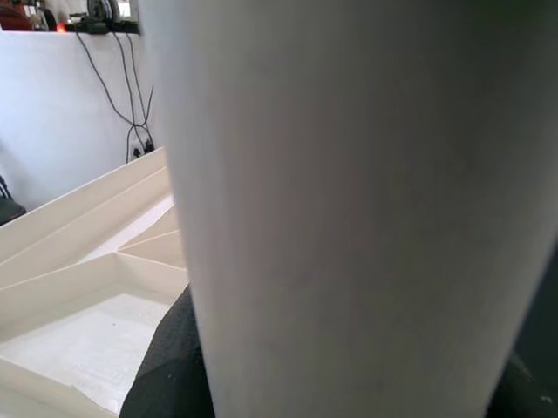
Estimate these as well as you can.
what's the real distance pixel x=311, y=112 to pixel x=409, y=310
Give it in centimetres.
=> 3.3 centimetres
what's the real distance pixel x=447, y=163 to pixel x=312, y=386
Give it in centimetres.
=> 4.3 centimetres
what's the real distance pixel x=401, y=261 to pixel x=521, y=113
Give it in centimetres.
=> 2.4 centimetres
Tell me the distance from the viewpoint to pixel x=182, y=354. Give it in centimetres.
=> 6.3 centimetres
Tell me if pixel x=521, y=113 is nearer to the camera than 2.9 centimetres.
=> no
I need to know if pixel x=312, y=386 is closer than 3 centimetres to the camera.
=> no
